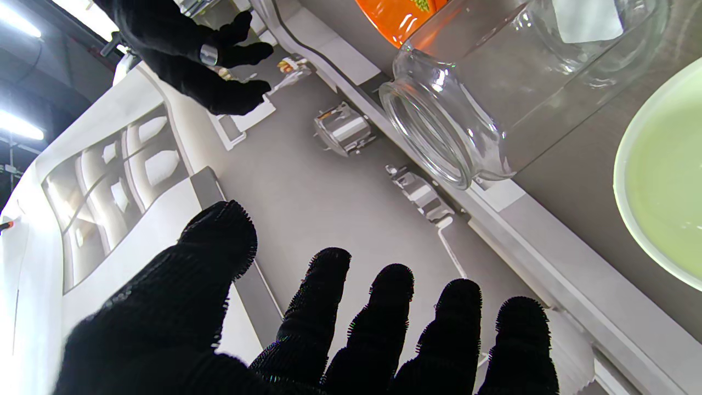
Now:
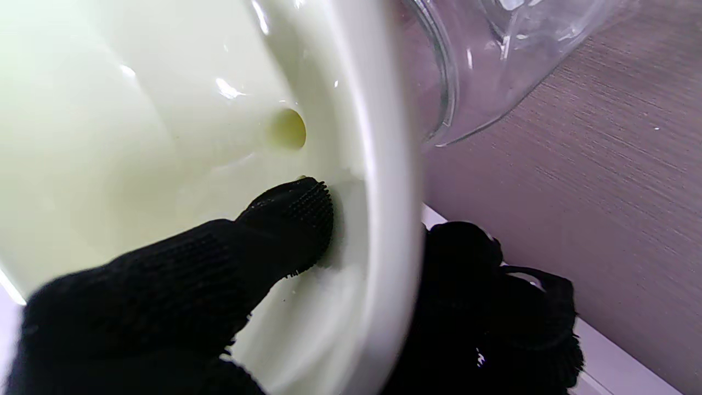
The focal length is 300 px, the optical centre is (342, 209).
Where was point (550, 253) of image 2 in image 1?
[614, 238]
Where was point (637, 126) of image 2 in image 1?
hidden
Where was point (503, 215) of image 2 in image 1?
[572, 198]
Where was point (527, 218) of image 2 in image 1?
[593, 205]
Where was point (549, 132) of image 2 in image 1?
[607, 141]
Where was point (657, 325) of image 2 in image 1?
out of view
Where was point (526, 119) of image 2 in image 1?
[587, 126]
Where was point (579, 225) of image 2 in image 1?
hidden
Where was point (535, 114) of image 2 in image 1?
[594, 124]
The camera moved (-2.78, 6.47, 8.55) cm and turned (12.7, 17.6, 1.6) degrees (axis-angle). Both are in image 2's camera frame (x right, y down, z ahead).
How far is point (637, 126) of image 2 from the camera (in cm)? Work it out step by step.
In image 1: hidden, so can't triangulate
Estimated depth ≈ 19.7 cm
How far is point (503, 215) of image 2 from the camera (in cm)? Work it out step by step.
In image 1: (572, 198)
Lens distortion: small
Corrected for the turn = (572, 198) rotated by (-12.7, -17.6, -1.6) degrees = (453, 258)
Parallax in x = 453 - 503 = -50 px
Pixels from centre = 453 - 342 = 111 px
Depth = (focal length · move right - pixels from centre · move ahead) / parallax = (300 · (-2.78) - 111 · 8.55) / (-50) = (-834 - 949.05) / (-50) = -1783.05 / (-50) = 35.7 cm
